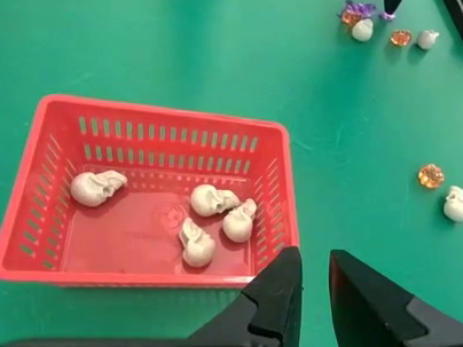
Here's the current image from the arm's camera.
(1) how much distance between gripper fingers and the white trinket seen at 95,187
Round it.
Solution: 19 cm.
